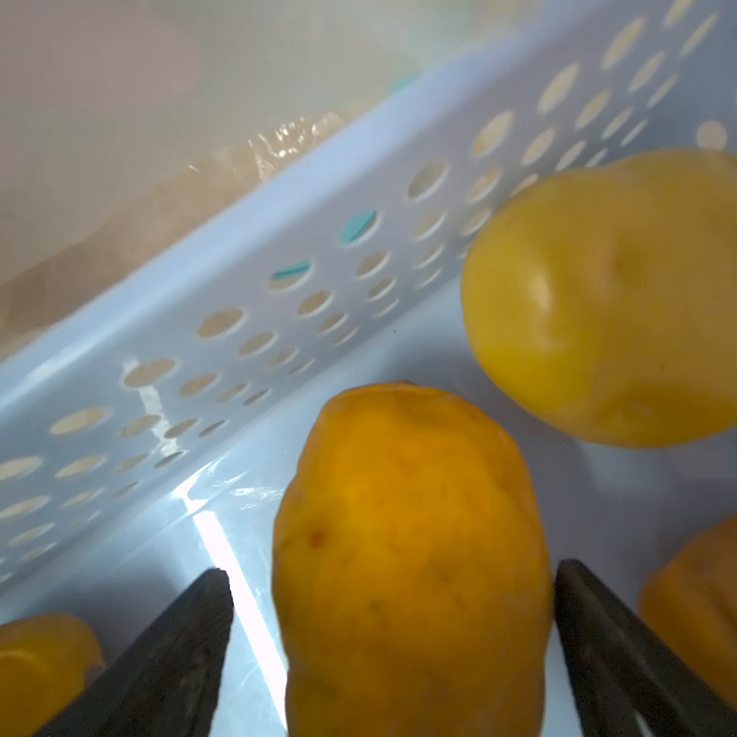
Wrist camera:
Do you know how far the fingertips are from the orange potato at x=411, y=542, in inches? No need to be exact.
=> 1 in
